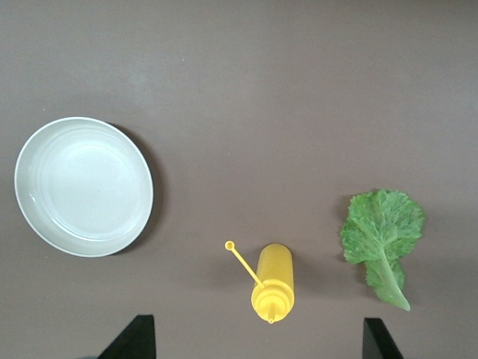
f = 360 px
Input: If the photo is rotated 90 degrees clockwise, which ends up farther right: the leaf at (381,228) or the yellow bottle at (274,297)?
Output: the leaf
Input: Shifting my gaze from the leaf to the yellow bottle at (274,297) in this shot, do my eyes move right or left?
Output: left
Input: Would moving the leaf rightward in the camera view bring it horizontally closer to the yellow bottle at (274,297)?
Output: no
